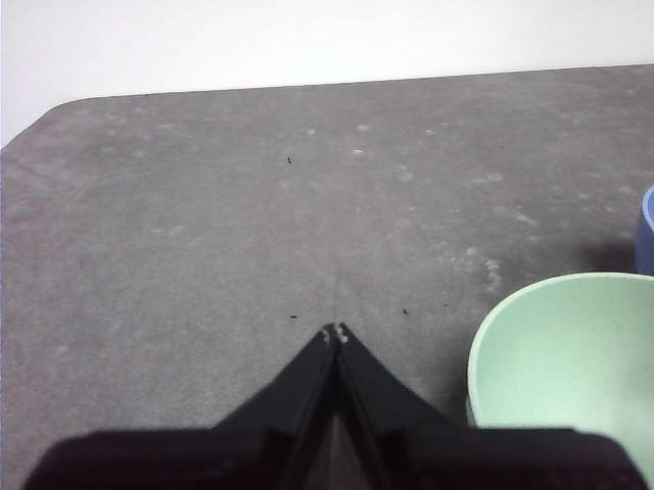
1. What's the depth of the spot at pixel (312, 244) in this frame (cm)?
37.8 cm
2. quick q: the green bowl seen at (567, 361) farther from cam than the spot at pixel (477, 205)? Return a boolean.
False
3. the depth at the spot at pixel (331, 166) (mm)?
500 mm
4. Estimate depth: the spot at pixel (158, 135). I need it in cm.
59.6 cm
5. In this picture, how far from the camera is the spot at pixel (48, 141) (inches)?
23.4 in
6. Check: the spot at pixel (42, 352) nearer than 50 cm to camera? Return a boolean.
True
